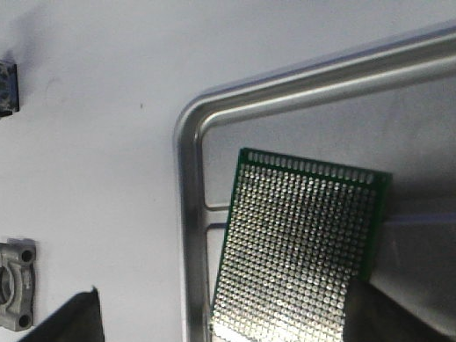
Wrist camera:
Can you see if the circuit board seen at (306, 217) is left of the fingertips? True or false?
false
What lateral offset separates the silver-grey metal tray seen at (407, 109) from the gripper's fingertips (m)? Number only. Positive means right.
+0.059
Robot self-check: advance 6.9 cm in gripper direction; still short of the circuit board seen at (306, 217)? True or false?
false
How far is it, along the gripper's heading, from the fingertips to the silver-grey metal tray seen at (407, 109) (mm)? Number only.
46
